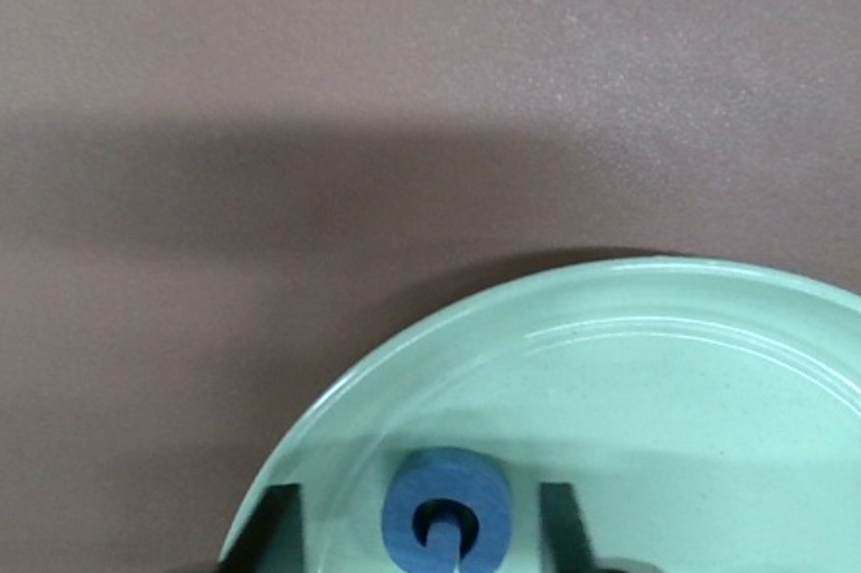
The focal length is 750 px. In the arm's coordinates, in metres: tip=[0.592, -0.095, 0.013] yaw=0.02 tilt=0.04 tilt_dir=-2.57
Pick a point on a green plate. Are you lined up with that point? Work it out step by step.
Green plate: at (753, 427)
Going straight down, the gripper lands at: (420, 509)
Gap right in the image: about 0.077 m
Gap up in the image: about 0.015 m
Image right, in the arm's axes = (cos(yaw), sin(yaw)) = (cos(0.02), sin(0.02)) = (1.000, 0.020)
Image up, in the arm's axes = (-sin(yaw), cos(yaw)) = (-0.020, 1.000)
Move = gap right * image right + gap up * image up = 0.077 * (1.000, 0.020) + 0.015 * (-0.020, 1.000) = (0.077, 0.017) m
Goal = tip + move = (0.592, -0.095) + (0.077, 0.017) = (0.669, -0.078) m
Length of the move = sqrt(0.077^2 + 0.017^2) = 0.079 m
Lined up (within 0.02 m)? 0.079 >= 0.02, so no
